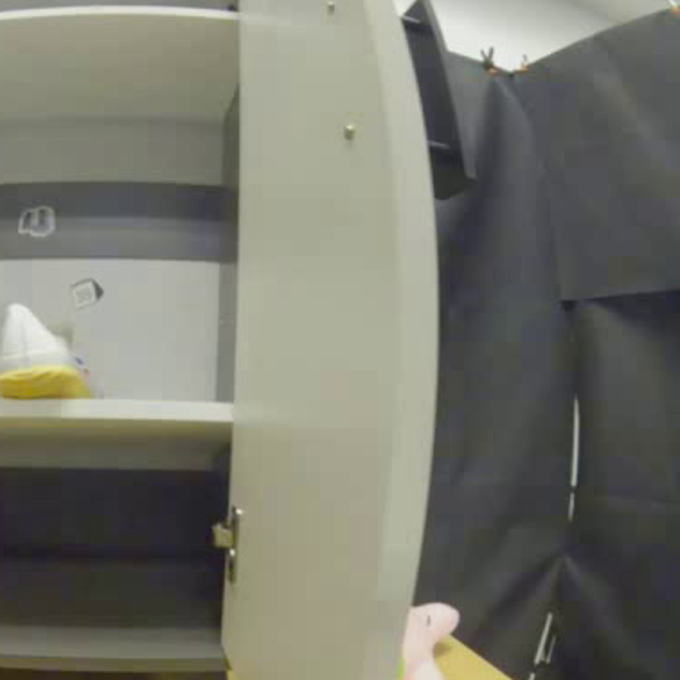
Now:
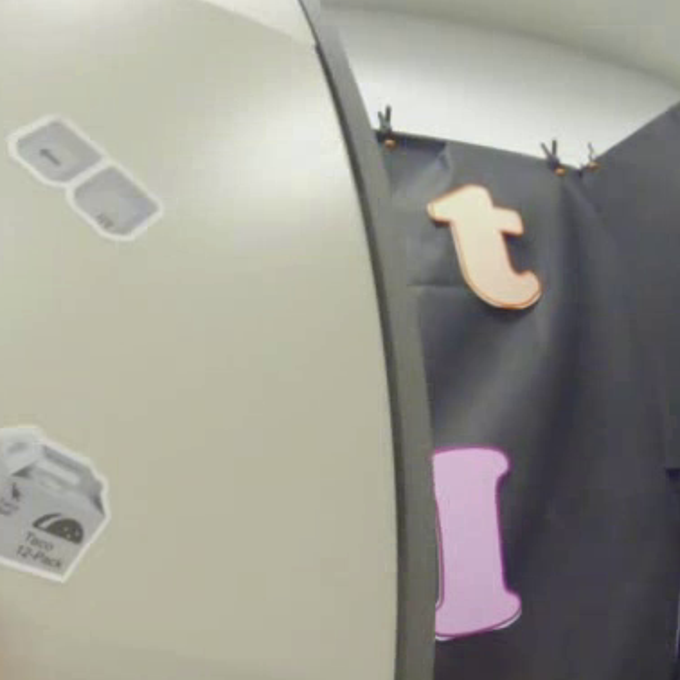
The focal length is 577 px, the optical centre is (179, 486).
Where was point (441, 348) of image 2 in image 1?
hidden
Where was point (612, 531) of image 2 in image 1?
[508, 344]
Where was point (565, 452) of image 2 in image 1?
[467, 277]
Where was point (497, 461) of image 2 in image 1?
hidden
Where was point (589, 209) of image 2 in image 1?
[514, 101]
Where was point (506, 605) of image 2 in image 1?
hidden
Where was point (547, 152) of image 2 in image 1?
[485, 56]
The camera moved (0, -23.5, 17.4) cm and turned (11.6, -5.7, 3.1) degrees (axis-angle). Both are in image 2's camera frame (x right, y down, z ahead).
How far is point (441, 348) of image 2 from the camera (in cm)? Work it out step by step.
In image 1: hidden, so can't triangulate
Estimated depth: about 79.4 cm
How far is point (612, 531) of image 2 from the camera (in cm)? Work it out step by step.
In image 1: (508, 344)
Lens distortion: too large to triangulate
Estimated depth: about 73.7 cm
